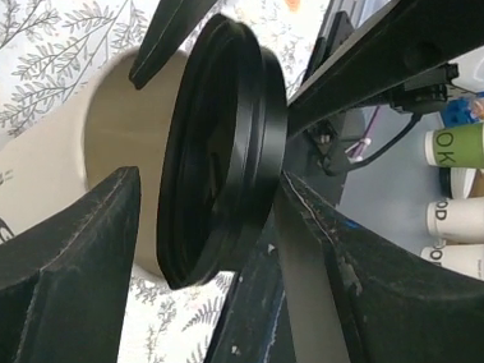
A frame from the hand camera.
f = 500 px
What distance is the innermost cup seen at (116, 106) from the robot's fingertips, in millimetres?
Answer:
58 millimetres
